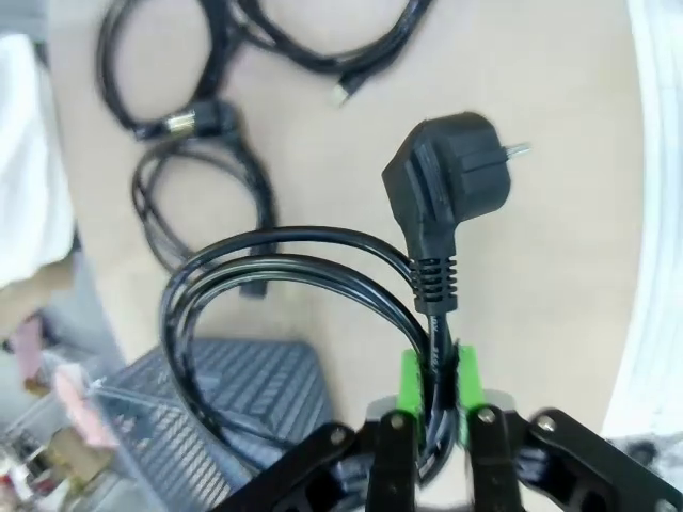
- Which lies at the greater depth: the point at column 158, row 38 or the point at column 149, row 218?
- The point at column 149, row 218.
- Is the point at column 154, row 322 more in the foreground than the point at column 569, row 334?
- No.
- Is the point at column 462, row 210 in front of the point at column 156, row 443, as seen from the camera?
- Yes.
